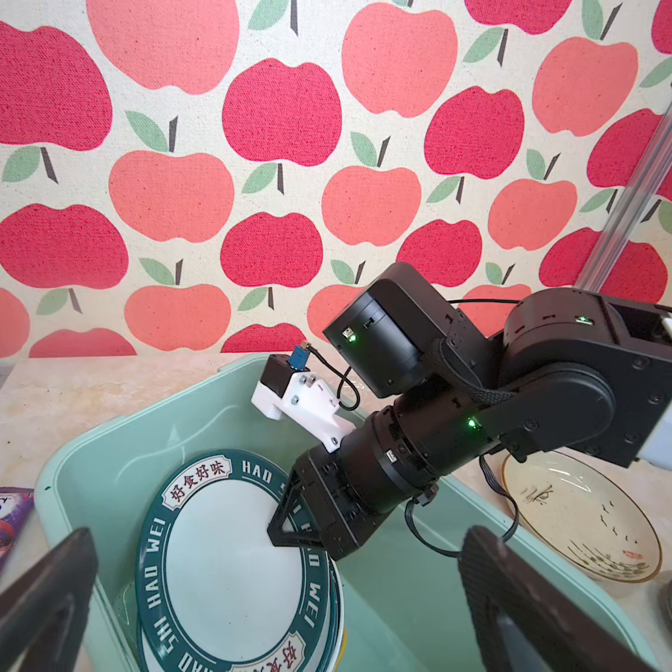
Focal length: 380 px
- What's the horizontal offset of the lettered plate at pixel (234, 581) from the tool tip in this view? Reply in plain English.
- The lateral offset of the lettered plate at pixel (234, 581) from the gripper fingertips is 1.5in to the left.
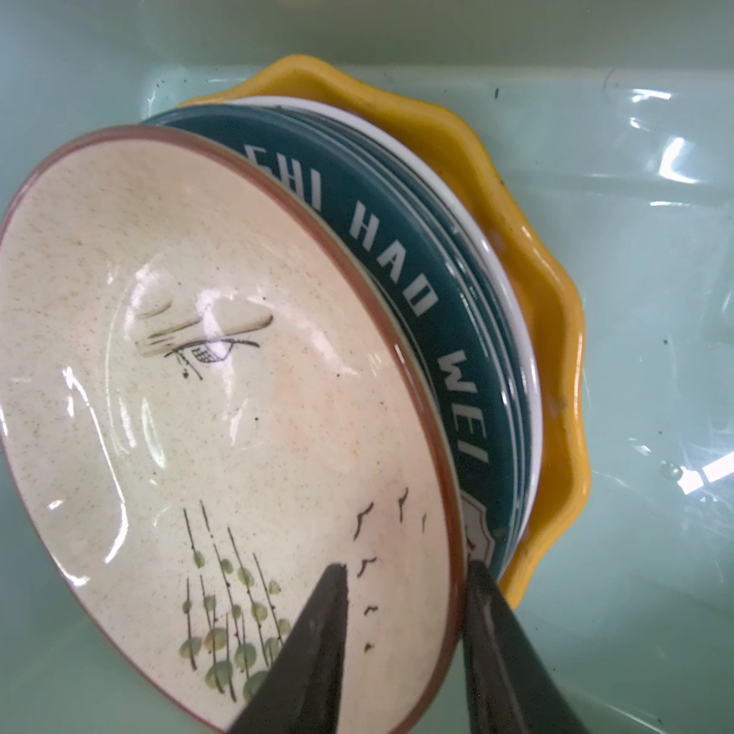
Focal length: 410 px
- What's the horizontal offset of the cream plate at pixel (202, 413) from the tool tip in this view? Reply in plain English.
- The lateral offset of the cream plate at pixel (202, 413) from the gripper fingertips is 2.7in to the left.
